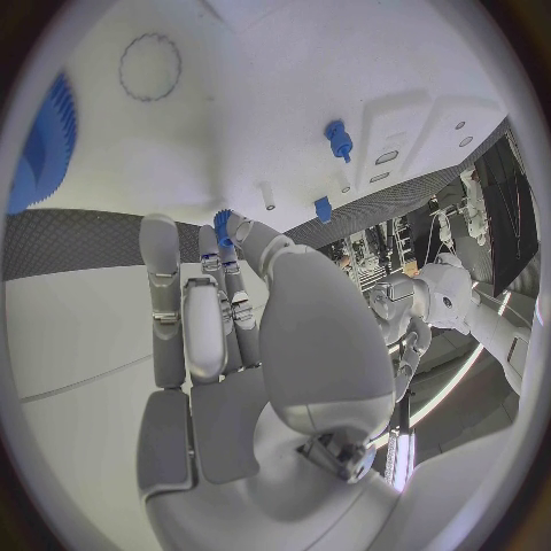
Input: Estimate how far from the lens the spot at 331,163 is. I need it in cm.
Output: 12 cm
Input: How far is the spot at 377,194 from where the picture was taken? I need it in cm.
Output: 22 cm
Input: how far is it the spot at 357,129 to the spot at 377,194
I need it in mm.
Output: 190 mm
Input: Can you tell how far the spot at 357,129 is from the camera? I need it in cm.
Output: 8 cm
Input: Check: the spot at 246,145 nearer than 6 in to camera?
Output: yes
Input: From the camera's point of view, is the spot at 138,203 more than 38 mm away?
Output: yes
